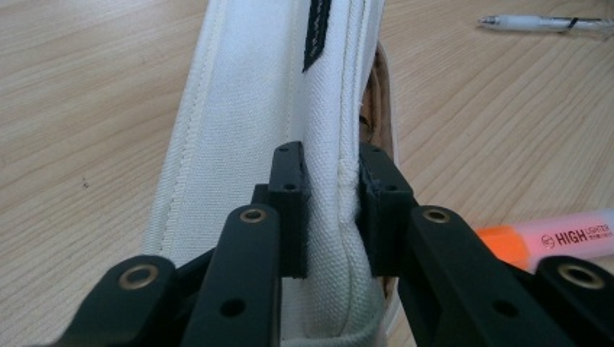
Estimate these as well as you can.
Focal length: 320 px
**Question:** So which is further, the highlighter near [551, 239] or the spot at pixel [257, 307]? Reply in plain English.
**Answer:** Comparing how far the highlighter near [551, 239] and the spot at pixel [257, 307] are from the camera, the farther is the highlighter near [551, 239].

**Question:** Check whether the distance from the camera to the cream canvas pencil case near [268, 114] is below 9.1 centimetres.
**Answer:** no

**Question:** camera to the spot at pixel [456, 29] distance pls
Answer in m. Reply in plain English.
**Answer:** The spot at pixel [456, 29] lies at roughly 0.249 metres from the camera.

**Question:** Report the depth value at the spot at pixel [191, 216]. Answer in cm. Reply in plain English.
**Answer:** In this image, the depth of the spot at pixel [191, 216] is roughly 14.6 centimetres.

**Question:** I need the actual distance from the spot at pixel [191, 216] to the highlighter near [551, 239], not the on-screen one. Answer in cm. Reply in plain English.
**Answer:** The highlighter near [551, 239] lies at a distance from the spot at pixel [191, 216] of about 18.7 centimetres.

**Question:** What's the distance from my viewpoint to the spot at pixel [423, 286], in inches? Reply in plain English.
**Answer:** Seen from the camera, the spot at pixel [423, 286] lies at a depth of 2.9 inches.

